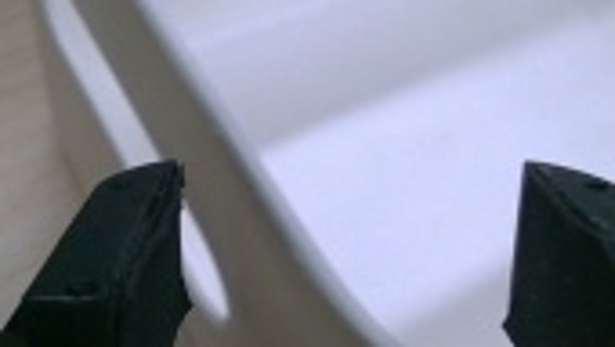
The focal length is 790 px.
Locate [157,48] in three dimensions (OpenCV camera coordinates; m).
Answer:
(-0.020, -0.016, 0.102)

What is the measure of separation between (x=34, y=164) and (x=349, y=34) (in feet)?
0.40

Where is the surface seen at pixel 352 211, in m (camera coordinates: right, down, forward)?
(0.015, 0.013, 0.261)

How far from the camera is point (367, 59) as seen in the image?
291 millimetres

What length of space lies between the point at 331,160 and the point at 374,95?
0.03 m

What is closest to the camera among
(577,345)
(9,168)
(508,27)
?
(577,345)

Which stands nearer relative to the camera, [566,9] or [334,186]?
[334,186]

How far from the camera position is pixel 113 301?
0.239 feet

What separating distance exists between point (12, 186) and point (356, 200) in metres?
0.11

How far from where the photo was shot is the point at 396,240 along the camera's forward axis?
0.26 m

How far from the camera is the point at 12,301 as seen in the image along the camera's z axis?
22.5 cm

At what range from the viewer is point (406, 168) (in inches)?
10.81

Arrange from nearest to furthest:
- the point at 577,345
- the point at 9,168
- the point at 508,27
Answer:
the point at 577,345, the point at 9,168, the point at 508,27

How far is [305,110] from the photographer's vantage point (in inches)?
10.80

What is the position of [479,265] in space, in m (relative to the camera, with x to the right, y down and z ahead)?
(0.057, 0.031, 0.262)

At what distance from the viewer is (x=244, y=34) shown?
28.2 cm

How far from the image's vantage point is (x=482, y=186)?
0.28m

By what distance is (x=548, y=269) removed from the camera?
9.4 centimetres

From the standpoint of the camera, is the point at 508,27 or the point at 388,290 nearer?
the point at 388,290

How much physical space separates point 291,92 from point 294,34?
0.03 m

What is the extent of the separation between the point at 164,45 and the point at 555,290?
0.183 feet

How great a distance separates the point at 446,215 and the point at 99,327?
0.21 meters
